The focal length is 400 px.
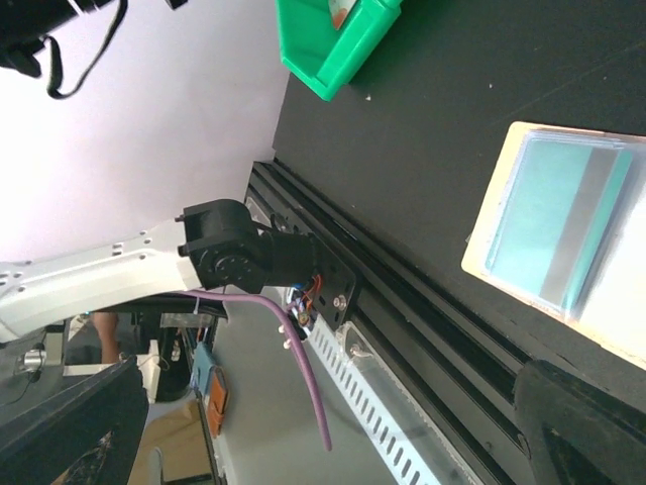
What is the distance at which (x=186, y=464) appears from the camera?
2.898m

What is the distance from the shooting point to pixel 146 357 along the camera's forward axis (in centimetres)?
130.6

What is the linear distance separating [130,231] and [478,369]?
2.039 feet

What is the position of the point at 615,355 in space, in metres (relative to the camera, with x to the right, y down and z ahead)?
(0.150, 0.056, 0.198)

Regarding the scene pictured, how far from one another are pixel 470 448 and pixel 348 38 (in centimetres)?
36.4

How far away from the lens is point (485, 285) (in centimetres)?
27.0

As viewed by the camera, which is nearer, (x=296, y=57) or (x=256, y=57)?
(x=296, y=57)

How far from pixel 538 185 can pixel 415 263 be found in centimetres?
12.7

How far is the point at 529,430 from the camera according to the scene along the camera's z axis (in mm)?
87

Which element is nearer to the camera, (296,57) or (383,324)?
(383,324)

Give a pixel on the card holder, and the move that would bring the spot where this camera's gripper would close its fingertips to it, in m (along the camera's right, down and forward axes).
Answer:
[606, 321], offset (0.142, 0.006, 0.101)

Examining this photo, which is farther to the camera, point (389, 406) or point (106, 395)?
point (389, 406)

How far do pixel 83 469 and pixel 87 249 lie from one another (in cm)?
33.9

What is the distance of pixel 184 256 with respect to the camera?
1.209ft

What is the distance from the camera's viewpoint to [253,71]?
0.645 metres

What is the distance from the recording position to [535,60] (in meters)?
0.252

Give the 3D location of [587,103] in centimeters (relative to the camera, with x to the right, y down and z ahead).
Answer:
(15.3, -7.9, 22.1)

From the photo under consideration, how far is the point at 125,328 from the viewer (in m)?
1.301

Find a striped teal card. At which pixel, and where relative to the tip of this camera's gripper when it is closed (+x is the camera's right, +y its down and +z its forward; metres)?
[535,217], offset (0.125, -0.049, 0.136)
